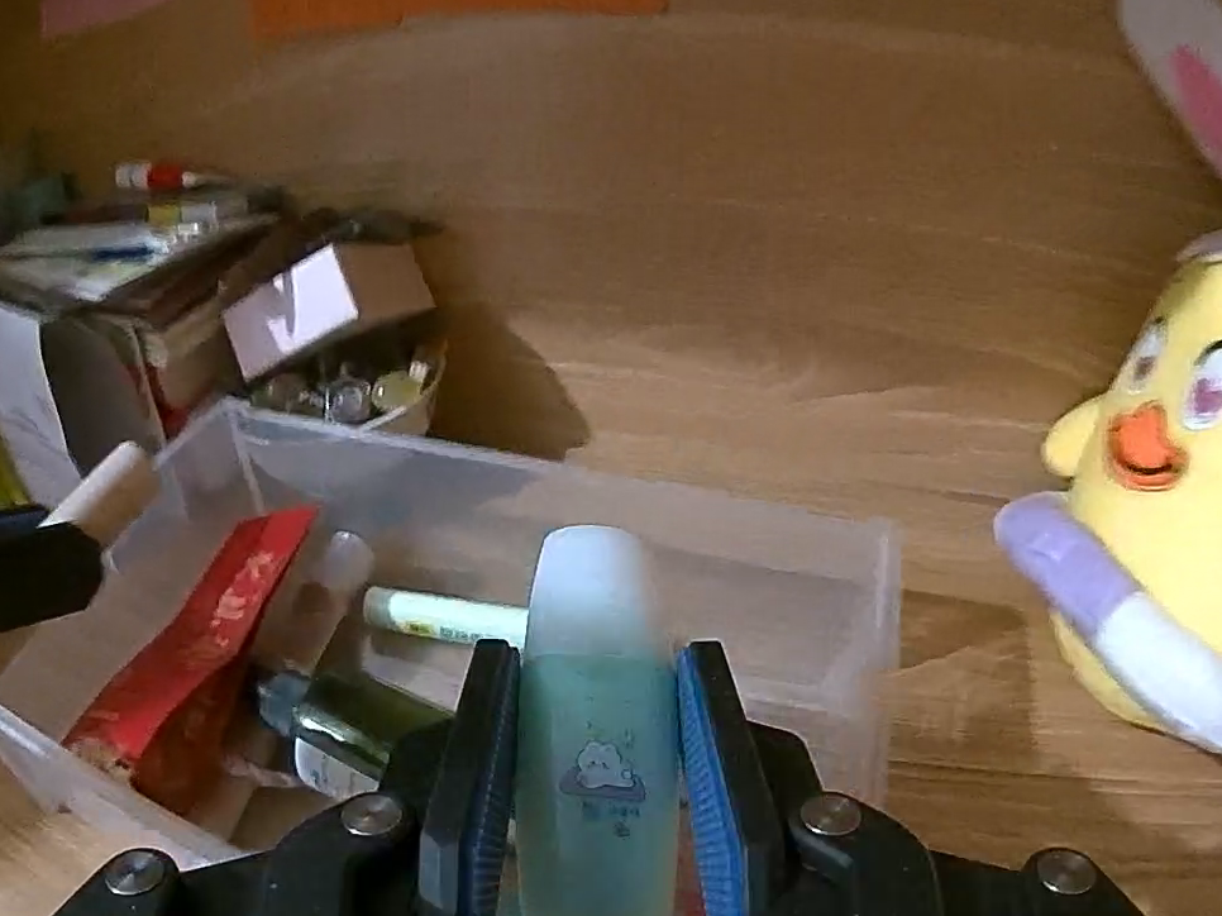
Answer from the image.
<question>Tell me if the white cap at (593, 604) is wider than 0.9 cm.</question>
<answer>yes</answer>
